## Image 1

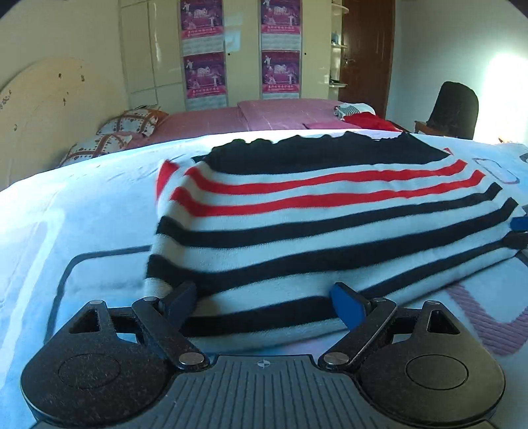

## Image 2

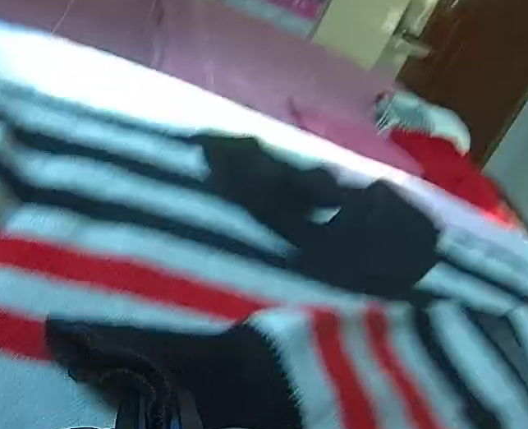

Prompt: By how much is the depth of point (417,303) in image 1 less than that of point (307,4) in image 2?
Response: 2.38 meters

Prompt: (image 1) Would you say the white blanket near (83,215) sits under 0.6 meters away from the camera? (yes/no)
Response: yes

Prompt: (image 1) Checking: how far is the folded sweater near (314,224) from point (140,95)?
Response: 2.58 meters

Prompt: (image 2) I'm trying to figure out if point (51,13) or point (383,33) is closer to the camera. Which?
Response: point (51,13)

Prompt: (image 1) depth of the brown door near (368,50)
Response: 2.49 meters

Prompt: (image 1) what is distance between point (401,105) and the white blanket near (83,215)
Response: 3.84 meters

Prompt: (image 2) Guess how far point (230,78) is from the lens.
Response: 1.19 meters

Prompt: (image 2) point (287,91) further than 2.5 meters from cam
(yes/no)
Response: no

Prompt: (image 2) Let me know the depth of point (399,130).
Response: 1.40 meters

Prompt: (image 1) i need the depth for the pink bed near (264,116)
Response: 1.37 meters

